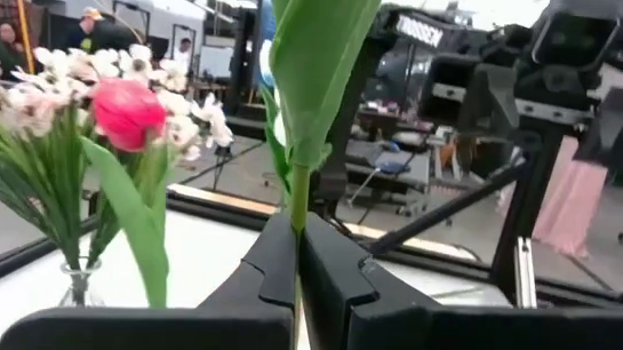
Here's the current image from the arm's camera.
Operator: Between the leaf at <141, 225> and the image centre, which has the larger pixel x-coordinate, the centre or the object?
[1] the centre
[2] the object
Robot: 1
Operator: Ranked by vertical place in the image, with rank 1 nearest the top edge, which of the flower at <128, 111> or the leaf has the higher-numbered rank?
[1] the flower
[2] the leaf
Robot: 2
